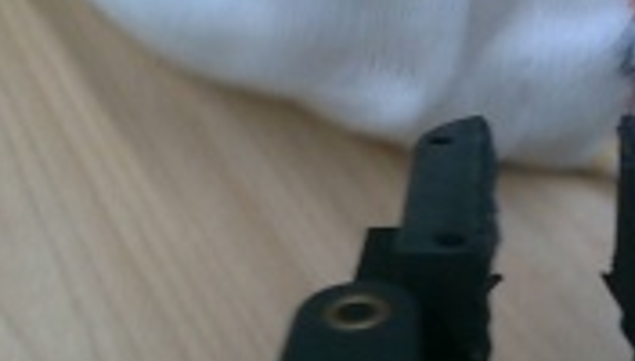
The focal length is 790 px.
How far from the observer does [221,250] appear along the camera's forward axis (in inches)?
5.89

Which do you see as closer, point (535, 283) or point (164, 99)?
point (535, 283)

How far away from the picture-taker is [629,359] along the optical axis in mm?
134

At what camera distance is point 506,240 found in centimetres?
14.5

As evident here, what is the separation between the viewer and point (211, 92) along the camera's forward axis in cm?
16.4

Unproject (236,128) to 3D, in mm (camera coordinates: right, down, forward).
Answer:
(-15, -10, 160)

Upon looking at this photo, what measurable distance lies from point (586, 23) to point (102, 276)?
0.10m

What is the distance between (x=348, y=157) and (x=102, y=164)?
4.6 cm

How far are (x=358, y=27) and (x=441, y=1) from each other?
0.048 ft

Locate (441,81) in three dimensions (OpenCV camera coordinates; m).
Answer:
(0.019, -0.016, 0.121)

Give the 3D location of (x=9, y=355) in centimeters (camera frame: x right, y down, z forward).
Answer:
(-5.0, 2.9, 14.6)

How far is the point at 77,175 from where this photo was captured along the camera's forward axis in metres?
0.16

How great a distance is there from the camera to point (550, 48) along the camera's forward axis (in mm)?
125

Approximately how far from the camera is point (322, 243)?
0.486 feet

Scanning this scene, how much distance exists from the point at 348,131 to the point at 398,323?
0.09 metres

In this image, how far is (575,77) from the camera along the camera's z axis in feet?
0.42

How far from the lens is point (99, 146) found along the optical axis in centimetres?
16.1

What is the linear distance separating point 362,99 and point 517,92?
0.03 m

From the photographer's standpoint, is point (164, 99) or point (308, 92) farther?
point (164, 99)

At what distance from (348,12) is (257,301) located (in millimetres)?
53
